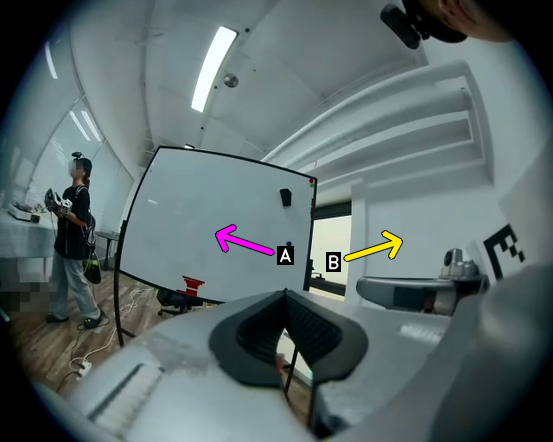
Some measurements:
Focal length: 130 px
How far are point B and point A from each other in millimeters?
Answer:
1083 millimetres.
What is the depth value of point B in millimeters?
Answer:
626 millimetres.
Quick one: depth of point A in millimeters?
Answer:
695 millimetres.
